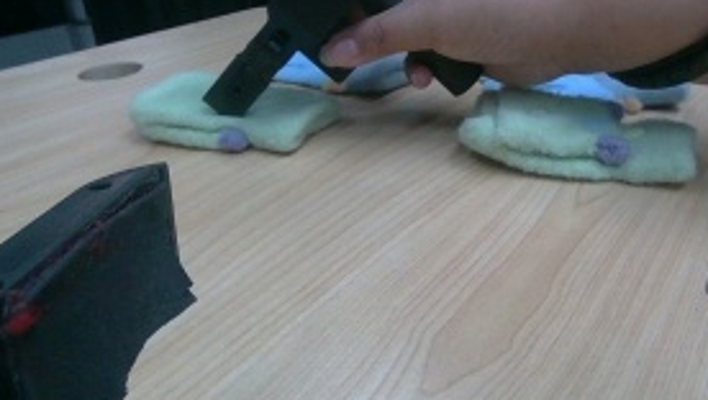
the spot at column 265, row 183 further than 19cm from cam yes
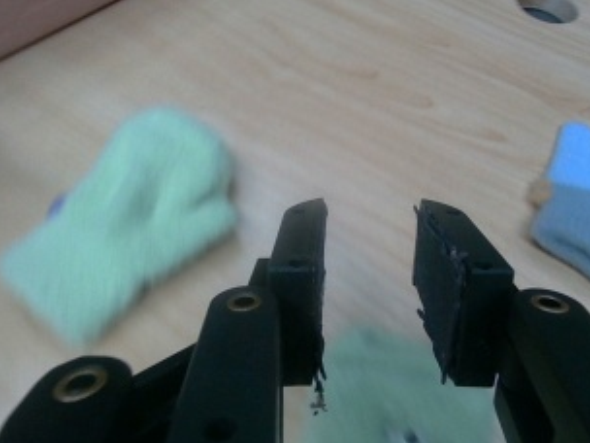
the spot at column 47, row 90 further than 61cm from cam no
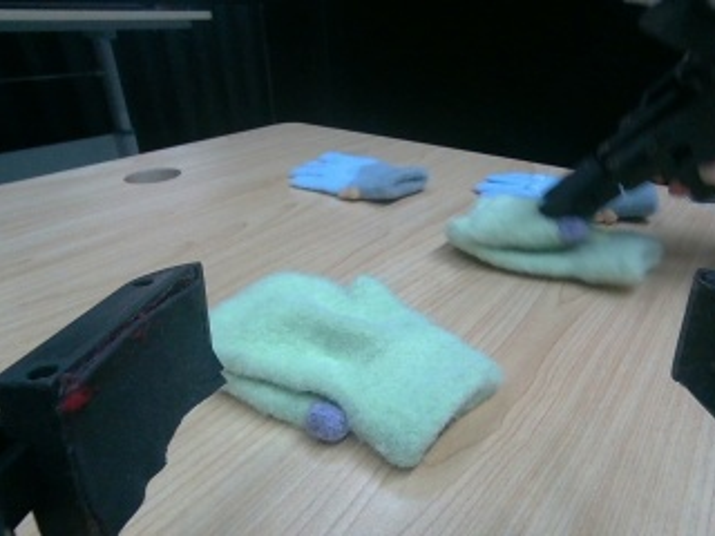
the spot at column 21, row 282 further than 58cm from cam no
